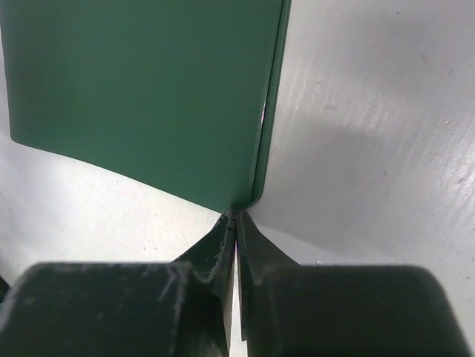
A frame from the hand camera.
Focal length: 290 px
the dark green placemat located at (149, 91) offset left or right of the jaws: left: 0.049m
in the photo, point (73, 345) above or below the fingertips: below
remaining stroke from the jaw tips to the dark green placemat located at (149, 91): 0.059m
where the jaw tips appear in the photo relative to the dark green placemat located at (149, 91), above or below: below
